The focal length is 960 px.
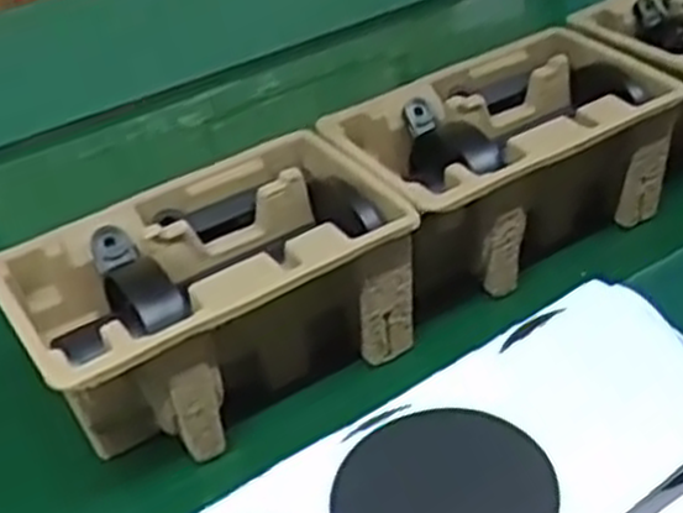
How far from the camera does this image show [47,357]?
0.510m

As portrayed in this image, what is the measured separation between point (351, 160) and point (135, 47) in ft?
2.398

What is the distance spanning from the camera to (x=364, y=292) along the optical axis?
585mm

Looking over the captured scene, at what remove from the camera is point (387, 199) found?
0.589 metres

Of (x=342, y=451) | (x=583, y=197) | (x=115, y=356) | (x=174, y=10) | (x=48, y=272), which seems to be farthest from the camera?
(x=174, y=10)

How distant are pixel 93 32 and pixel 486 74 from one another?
73.7cm

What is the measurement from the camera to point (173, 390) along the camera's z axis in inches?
21.23

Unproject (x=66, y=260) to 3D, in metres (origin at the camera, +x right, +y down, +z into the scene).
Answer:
(-0.163, 0.002, 0.595)

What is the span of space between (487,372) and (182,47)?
0.908 meters

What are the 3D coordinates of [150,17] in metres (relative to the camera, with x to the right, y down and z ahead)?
(-0.248, -0.313, 1.293)

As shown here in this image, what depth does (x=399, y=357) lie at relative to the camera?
62.6cm

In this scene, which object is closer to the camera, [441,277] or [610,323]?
[610,323]

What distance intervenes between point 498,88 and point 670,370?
32.9 cm

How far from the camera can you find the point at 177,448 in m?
0.589

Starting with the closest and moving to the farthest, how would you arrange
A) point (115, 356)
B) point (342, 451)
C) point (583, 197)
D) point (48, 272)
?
point (342, 451) < point (115, 356) < point (48, 272) < point (583, 197)

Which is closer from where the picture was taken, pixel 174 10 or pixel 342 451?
pixel 342 451

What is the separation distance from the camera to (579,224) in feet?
2.295

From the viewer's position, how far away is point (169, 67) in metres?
1.258

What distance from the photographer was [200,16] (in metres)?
1.270

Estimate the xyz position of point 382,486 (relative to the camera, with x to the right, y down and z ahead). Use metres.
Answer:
(0.018, 0.098, 0.407)

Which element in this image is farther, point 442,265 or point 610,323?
point 442,265

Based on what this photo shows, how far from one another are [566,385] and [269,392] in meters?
0.235

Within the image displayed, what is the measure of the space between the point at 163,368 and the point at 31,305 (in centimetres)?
12.1
